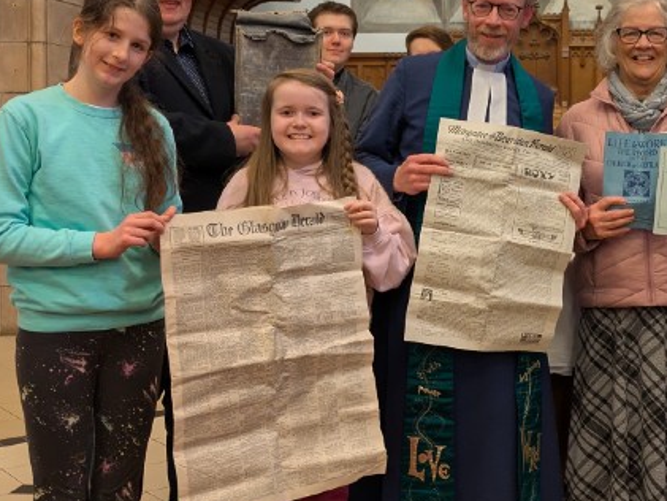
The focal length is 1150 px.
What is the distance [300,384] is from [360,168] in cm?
52

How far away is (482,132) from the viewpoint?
2.57 meters

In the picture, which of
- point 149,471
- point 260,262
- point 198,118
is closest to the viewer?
point 260,262

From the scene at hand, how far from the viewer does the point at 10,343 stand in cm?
717

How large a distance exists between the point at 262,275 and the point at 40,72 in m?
5.21

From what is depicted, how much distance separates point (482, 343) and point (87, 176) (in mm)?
942

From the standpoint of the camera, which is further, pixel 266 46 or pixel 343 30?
pixel 343 30

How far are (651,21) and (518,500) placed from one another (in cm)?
117

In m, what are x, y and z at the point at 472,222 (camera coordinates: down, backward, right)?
(-0.06, -2.60, 0.32)

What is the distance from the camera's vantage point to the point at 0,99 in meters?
7.40

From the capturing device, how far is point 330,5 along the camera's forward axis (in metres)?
4.57

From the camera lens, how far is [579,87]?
376 inches

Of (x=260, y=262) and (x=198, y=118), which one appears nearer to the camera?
(x=260, y=262)

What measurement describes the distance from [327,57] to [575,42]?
576 centimetres

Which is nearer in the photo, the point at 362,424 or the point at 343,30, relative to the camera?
the point at 362,424

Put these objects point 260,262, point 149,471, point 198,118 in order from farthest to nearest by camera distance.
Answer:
point 149,471
point 198,118
point 260,262

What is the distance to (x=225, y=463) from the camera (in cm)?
246

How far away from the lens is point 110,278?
238cm

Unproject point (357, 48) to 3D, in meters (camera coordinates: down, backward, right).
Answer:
(-1.95, -11.24, 0.24)

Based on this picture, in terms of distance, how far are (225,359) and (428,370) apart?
1.75 ft

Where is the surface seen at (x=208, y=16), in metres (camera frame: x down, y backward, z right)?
(-2.07, -10.46, -1.09)

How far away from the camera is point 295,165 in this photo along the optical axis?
261cm

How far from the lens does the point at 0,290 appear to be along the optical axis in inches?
294
